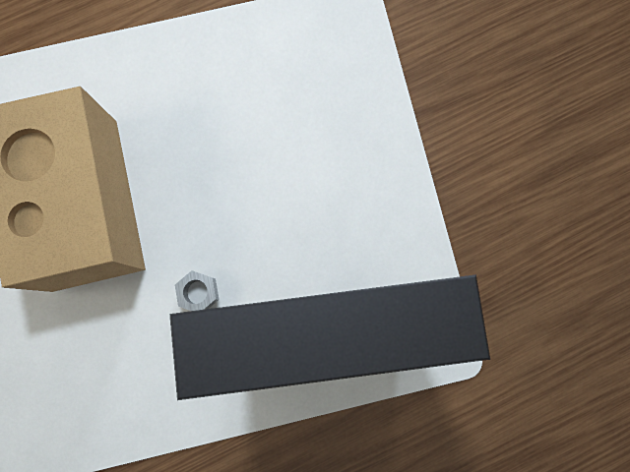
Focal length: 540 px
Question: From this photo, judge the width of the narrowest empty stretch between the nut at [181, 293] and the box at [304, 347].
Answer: 20 mm

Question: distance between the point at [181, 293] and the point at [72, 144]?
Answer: 117 mm

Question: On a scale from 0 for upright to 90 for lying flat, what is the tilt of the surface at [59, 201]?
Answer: 90 degrees

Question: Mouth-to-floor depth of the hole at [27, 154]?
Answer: 8 mm

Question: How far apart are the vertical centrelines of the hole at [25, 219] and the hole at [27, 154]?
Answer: 40 mm

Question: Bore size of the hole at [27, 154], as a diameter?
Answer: 33 mm

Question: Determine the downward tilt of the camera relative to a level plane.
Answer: 82 degrees

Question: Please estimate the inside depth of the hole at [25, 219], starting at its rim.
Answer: 7 mm

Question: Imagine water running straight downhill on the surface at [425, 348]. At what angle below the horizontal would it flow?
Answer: 0 degrees

